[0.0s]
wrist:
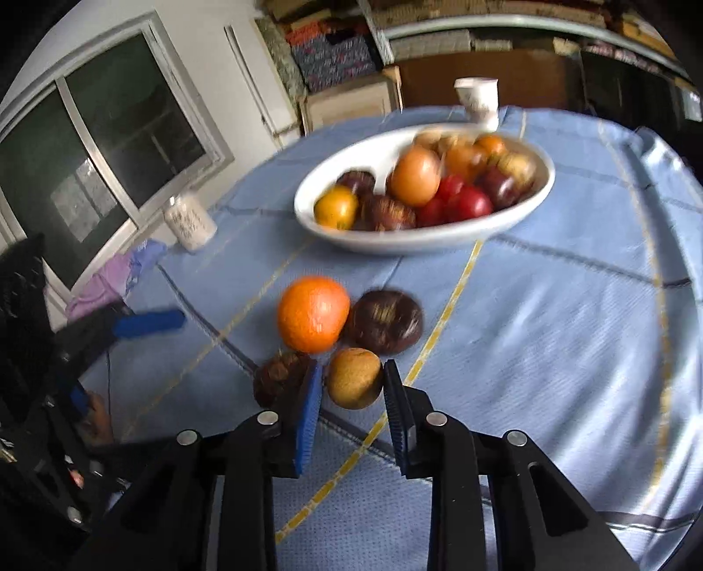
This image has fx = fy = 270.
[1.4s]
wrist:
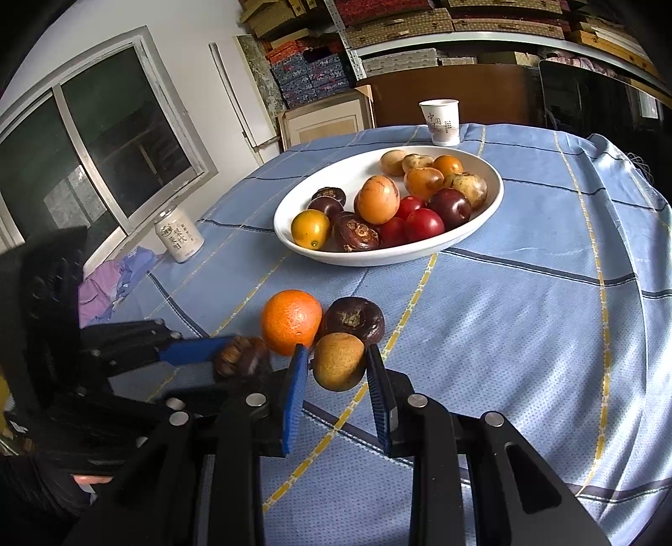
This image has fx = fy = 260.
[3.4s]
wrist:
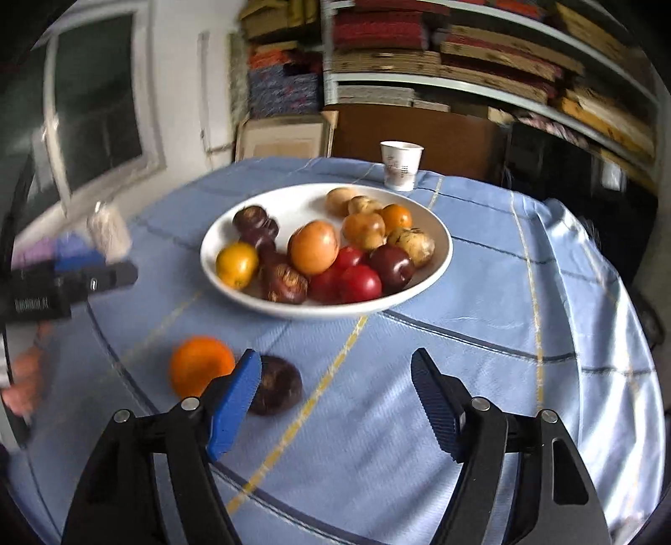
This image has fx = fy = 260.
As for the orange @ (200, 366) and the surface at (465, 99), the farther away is the surface at (465, 99).
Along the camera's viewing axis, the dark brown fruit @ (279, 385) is 144 millimetres out.
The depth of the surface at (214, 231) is 260 millimetres.
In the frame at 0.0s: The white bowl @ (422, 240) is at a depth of 158 millimetres.
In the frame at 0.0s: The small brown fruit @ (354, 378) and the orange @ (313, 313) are 46 millimetres apart.
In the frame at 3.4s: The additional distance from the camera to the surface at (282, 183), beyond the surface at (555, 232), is 166 millimetres.
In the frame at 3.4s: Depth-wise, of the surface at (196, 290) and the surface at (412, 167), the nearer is the surface at (196, 290).
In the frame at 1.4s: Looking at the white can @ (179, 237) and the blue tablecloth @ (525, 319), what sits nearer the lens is the blue tablecloth.
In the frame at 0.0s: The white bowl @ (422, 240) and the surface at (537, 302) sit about 83 millimetres from each other.
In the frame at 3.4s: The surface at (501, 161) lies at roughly 911 millimetres from the camera.
